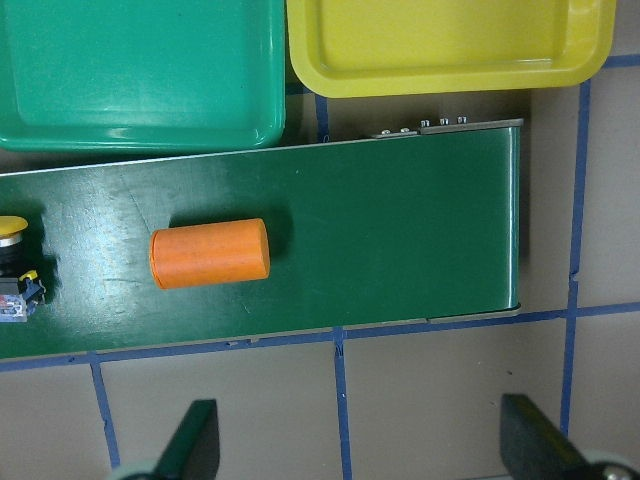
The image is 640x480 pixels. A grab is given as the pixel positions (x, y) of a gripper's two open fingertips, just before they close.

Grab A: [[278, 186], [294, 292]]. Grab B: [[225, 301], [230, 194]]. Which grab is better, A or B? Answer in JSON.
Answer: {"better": "B", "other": "slips"}

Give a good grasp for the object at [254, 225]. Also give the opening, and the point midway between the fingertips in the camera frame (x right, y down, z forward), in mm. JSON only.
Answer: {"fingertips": [[207, 208], [221, 289]], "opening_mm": 64, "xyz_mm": [-82, 8, 355]}

